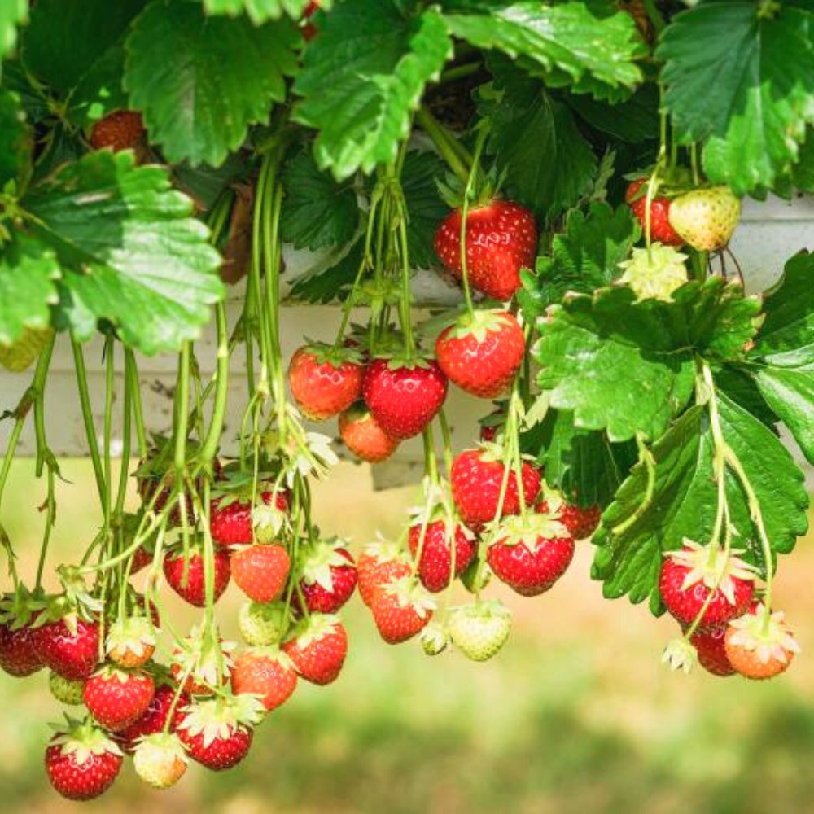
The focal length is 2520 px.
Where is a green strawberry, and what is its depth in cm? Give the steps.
Location: (706, 217)
Opposite edges: (670, 225), (740, 209)
Size in pixels = sqrt((740 - 670)^2 + (225 - 209)^2) = 72 px
Physical size ≈ 2.5 cm
Depth = focal length * physical size / size in pixels = 2520 * 2.5 / 72 = 87.5 cm
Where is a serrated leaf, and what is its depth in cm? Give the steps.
Location: (637, 352)
Opposite edges: (541, 387), (759, 307)
Size in pixels = sqrt((759 - 541)^2 + (387 - 307)^2) = 232 px
Physical size ≈ 8.2 cm
Depth = focal length * physical size / size in pixels = 2520 * 8.2 / 232 = 89.1 cm
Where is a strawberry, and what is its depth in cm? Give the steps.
Location: (490, 246)
Opposite edges: (435, 242), (536, 249)
Size in pixels = sqrt((536 - 435)^2 + (249 - 242)^2) = 101 px
Physical size ≈ 3.8 cm
Depth = focal length * physical size / size in pixels = 2520 * 3.8 / 101 = 94.8 cm
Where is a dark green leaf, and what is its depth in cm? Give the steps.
Location: (128, 250)
Opposite edges: (63, 168), (193, 338)
Size in pixels = sqrt((193 - 63)^2 + (338 - 168)^2) = 214 px
Physical size ≈ 7.1 cm
Depth = focal length * physical size / size in pixels = 2520 * 7.1 / 214 = 83.6 cm
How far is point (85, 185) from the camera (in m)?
0.836
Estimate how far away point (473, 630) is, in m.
0.956
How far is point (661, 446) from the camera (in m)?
0.896
